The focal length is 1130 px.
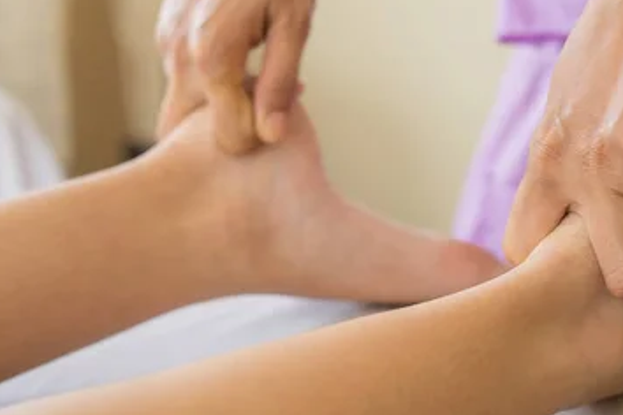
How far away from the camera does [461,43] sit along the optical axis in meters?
1.65

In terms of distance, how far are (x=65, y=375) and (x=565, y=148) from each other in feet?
1.37

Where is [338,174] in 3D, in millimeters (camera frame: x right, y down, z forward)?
(47, -56, 1954)

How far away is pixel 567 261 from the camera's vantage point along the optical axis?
0.69 meters

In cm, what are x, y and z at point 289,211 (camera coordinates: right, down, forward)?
(-2, 0, 89)

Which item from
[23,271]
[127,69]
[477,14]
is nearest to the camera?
[23,271]

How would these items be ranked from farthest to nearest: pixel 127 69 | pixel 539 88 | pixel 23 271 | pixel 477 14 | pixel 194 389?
pixel 127 69, pixel 477 14, pixel 539 88, pixel 23 271, pixel 194 389

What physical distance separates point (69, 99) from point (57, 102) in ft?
0.27

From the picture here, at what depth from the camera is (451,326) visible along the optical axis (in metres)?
0.64

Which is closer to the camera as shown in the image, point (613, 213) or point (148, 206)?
point (613, 213)

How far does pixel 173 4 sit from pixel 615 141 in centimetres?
47

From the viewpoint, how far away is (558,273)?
687mm

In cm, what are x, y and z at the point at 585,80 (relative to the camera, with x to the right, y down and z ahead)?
(16, -7, 65)

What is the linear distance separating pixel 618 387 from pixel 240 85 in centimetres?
38

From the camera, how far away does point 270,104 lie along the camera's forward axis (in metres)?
0.89

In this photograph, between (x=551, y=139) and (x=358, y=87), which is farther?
(x=358, y=87)

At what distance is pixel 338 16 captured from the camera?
1.82 m

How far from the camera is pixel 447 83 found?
169 centimetres

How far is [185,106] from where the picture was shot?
0.94 metres

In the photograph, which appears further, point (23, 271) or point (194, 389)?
point (23, 271)

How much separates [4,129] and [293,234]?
0.45 m

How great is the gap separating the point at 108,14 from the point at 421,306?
160cm

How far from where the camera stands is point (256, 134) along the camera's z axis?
89 centimetres
